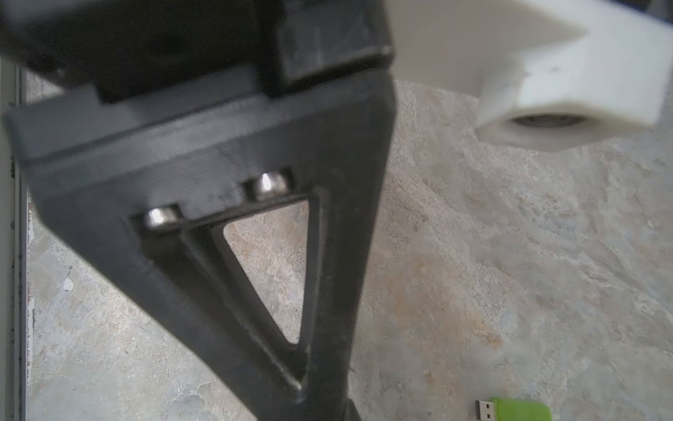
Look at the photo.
farther from camera: the point at 636,47 than the point at 55,319?
A) Yes
B) No
B) No
farther from camera: the point at 25,291 than the point at 598,222?
A) Yes
B) No
B) No
farther from camera: the point at 573,257 than the point at 277,86?
A) Yes
B) No
A) Yes
Let me know the depth of the point at 480,43.
A) 6.4 centimeters
B) 10.0 centimeters
A) 6.4 centimeters
